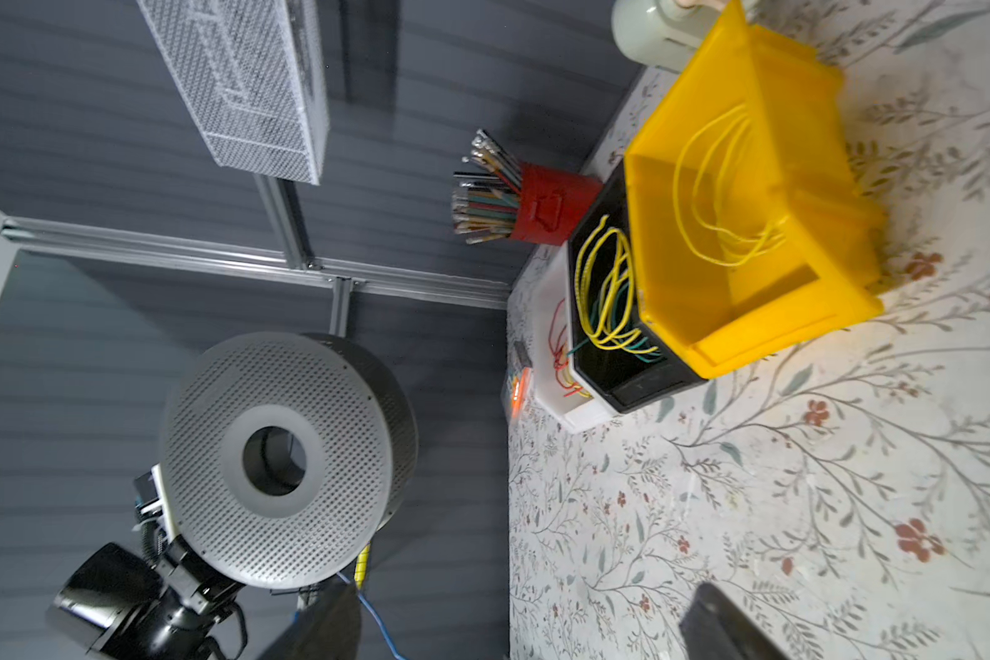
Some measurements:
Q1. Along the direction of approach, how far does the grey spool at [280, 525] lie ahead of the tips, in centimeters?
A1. 19.4 centimeters

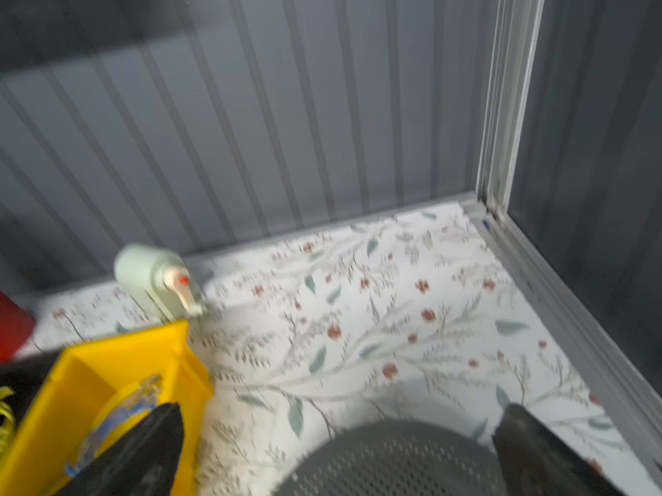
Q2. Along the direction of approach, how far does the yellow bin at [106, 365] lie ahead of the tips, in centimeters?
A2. 17.1 centimeters

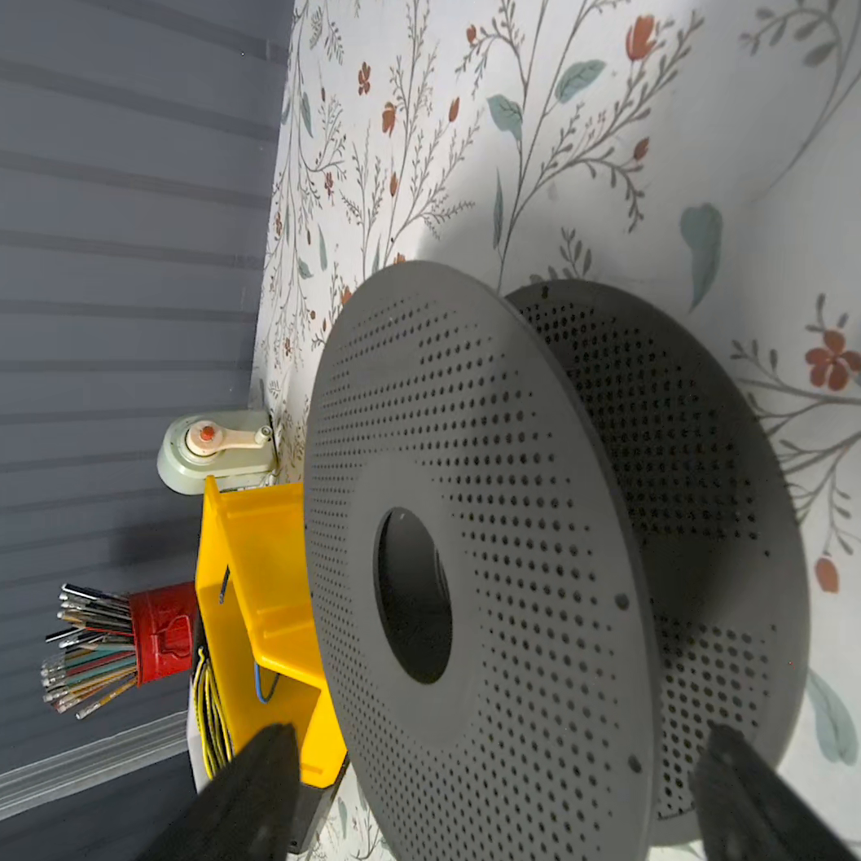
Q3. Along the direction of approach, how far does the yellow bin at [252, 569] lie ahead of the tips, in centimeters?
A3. 21.1 centimeters

